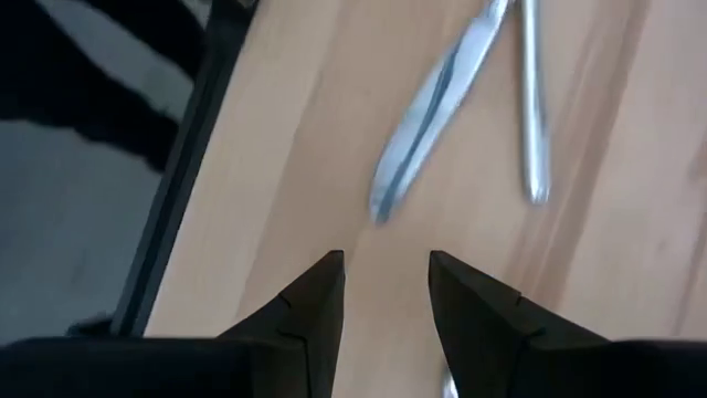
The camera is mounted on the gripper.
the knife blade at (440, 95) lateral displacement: 2.9 centimetres right
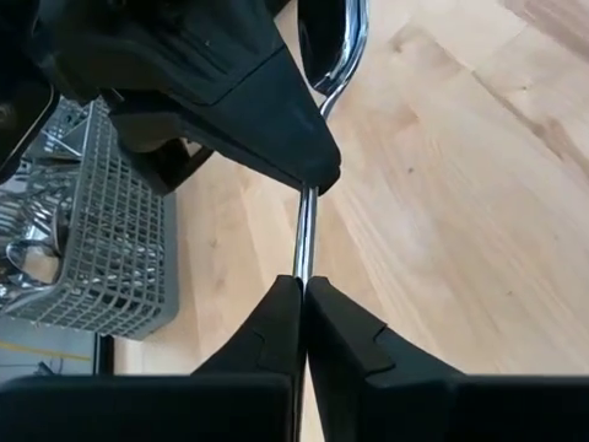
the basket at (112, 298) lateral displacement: 17.0 centimetres left
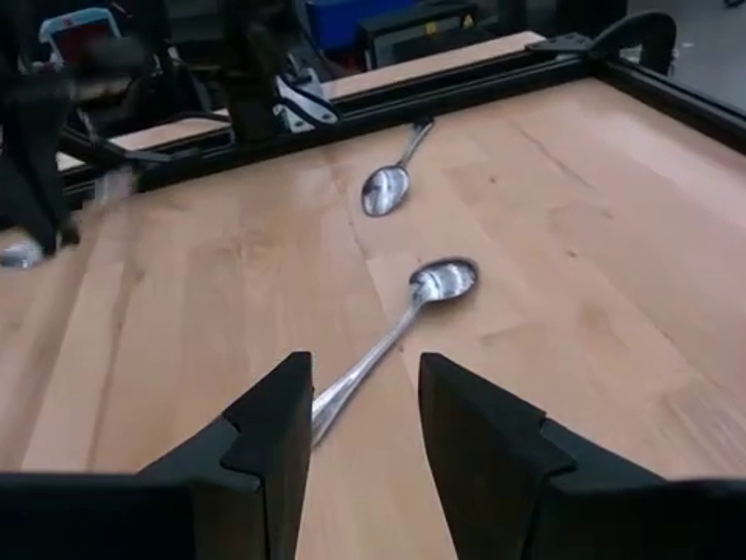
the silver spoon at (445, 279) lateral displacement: 7.1 centimetres right
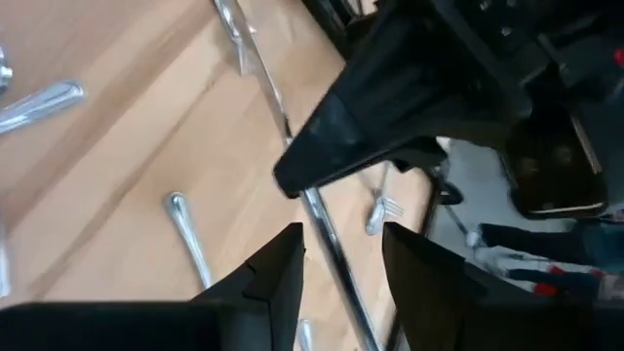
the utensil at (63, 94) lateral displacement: 22.1 centimetres left
